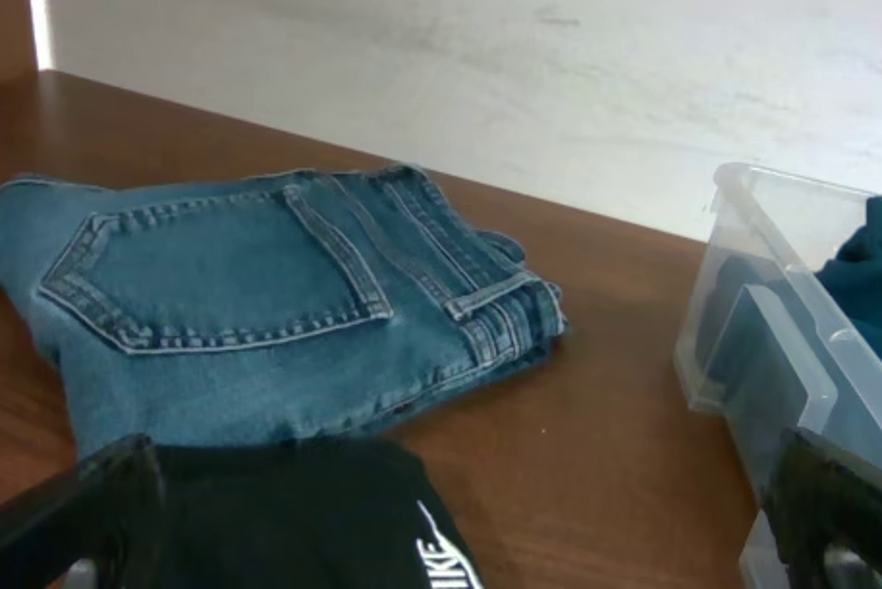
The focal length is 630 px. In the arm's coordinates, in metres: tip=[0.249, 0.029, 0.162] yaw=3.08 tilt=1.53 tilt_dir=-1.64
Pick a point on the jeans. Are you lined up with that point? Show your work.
Jeans: at (263, 309)
Where the gripper would land if it went straight down: below the image
Gap right in the image ≈ -0.082 m
Gap up in the image ≈ 0.187 m
Image right, in the arm's axes = (cos(yaw), sin(yaw)) = (cos(3.08), sin(3.08)) = (-0.998, 0.062)
Image up, in the arm's axes = (-sin(yaw), cos(yaw)) = (-0.062, -0.998)
Move = gap right × image right + gap up × image up = -0.082 × (-0.998, 0.062) + 0.187 × (-0.062, -0.998) = (0.070, -0.192) m
New position = tip + move = (0.249, 0.029) + (0.070, -0.192) = (0.319, -0.163) m
Distance to move = √(0.070² + (-0.192)²) = 0.204 m
Lined up (within 0.02 m)? 0.204 ≥ 0.02, so no
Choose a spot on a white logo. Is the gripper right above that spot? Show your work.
White logo: at (446, 559)
Where the gripper would land if it went straight down: below the image
Gap right in the image ≈ 0.019 m
Gap up in the image ≈ 0.078 m
Image right, in the arm's axes = (cos(yaw), sin(yaw)) = (cos(3.08), sin(3.08)) = (-0.998, 0.062)
Image up, in the arm's axes = (-sin(yaw), cos(yaw)) = (-0.062, -0.998)
Move = gap right × image right + gap up × image up = 0.019 × (-0.998, 0.062) + 0.078 × (-0.062, -0.998) = (-0.024, -0.077) m
New position = tip + move = (0.249, 0.029) + (-0.024, -0.077) = (0.225, -0.048) m
Distance to move = √((-0.024)² + (-0.077)²) = 0.081 m
Lined up (within 0.02 m)? 0.081 ≥ 0.02, so no
